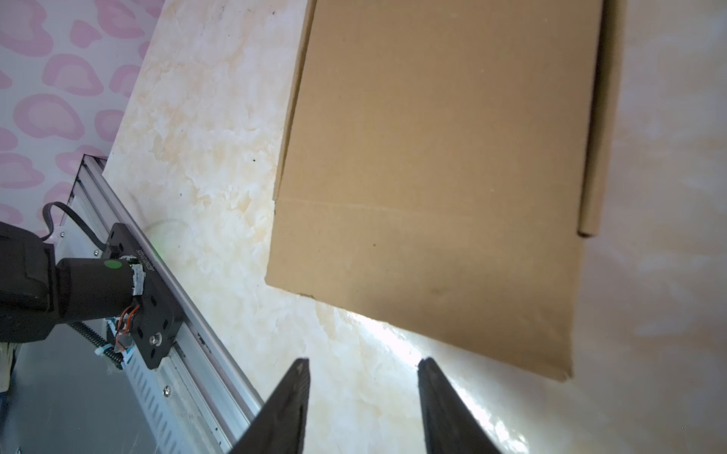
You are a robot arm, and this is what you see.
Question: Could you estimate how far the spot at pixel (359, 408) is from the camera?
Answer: 17.2 cm

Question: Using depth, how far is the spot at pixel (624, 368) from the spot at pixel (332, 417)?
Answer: 16.8 cm

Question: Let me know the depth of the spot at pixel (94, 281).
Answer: 26.3 cm

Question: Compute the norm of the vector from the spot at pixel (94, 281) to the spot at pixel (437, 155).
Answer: 35.4 cm

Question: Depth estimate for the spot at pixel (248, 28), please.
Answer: 27.8 cm

